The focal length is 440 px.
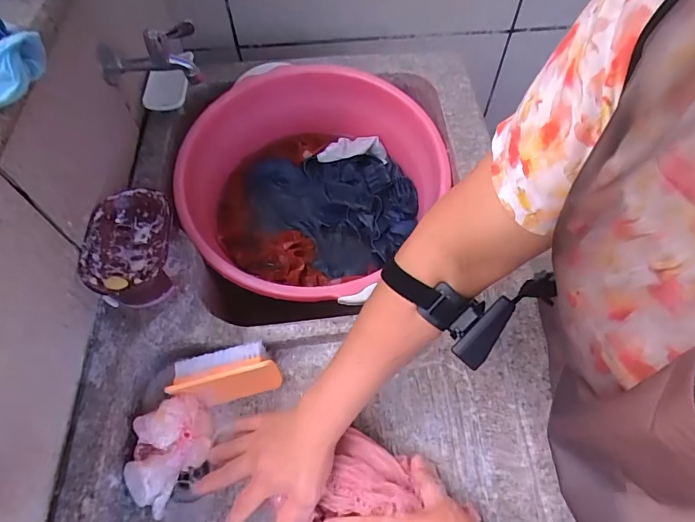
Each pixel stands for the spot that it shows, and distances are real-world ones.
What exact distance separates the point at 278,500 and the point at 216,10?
38.54 inches

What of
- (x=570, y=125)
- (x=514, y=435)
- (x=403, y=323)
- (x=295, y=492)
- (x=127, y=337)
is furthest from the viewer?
(x=127, y=337)

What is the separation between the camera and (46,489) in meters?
0.440

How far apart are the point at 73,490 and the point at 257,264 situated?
15.15 inches

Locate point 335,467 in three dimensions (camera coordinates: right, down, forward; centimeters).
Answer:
(-1.3, 21.8, 46.4)

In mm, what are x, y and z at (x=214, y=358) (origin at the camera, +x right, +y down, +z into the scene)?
(-169, 124, 556)

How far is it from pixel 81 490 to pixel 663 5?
602mm

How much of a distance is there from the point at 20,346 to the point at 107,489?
0.584 feet

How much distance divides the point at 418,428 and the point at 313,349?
0.167 m

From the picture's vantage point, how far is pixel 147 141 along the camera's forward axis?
70.3 centimetres

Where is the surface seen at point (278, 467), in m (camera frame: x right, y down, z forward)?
(-0.070, 0.209, 0.445)

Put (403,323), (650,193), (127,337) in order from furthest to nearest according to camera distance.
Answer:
(127,337) → (403,323) → (650,193)

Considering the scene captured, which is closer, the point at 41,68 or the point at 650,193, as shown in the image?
the point at 650,193

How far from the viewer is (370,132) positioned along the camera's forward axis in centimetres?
90.2

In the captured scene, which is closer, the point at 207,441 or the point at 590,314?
the point at 590,314

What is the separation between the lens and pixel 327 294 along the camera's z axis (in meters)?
0.620

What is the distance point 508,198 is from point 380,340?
0.572 ft

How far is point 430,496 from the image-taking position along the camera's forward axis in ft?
1.451

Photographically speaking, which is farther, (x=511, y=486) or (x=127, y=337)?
(x=127, y=337)

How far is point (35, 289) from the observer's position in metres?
0.447

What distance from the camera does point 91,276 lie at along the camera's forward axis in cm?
52.4

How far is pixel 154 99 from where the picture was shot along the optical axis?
0.715m

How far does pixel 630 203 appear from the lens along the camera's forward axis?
215mm
